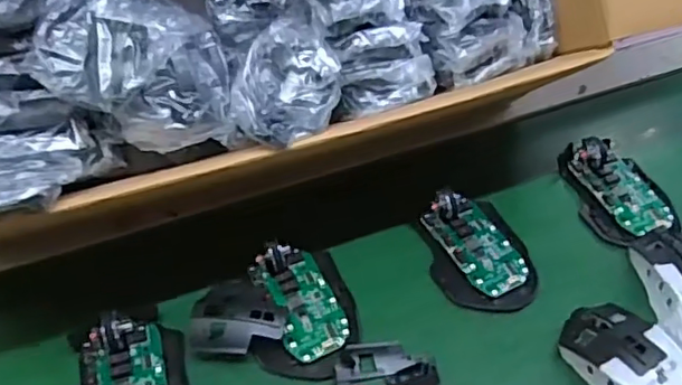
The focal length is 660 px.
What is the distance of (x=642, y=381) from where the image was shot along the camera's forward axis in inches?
15.08

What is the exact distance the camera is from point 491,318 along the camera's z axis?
17.96 inches

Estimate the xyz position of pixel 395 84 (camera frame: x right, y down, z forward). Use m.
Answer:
(0.039, -0.076, 0.453)

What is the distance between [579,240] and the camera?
19.58 inches

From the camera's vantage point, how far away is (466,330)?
45.1 centimetres

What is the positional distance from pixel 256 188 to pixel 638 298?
12.59 inches

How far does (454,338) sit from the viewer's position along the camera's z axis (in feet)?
1.469

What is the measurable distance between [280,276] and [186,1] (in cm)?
20.9

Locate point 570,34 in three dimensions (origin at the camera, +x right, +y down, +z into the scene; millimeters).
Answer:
(177, -121, 482)

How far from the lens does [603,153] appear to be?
1.725 feet

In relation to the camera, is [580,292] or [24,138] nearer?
[24,138]

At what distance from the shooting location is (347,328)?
1.486ft

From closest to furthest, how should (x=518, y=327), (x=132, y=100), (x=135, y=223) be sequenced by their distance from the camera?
(x=132, y=100)
(x=518, y=327)
(x=135, y=223)

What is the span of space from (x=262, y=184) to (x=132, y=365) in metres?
0.189

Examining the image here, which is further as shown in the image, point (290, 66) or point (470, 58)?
point (470, 58)

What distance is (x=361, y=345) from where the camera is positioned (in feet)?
1.459

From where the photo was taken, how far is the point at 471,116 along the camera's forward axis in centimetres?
59.3

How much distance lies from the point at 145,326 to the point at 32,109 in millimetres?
161

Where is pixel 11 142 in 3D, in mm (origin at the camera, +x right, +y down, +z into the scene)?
(-192, -30, 404)

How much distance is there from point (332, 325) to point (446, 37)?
0.708 feet

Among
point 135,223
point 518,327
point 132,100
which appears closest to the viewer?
point 132,100

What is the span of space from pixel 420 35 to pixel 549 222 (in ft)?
0.603
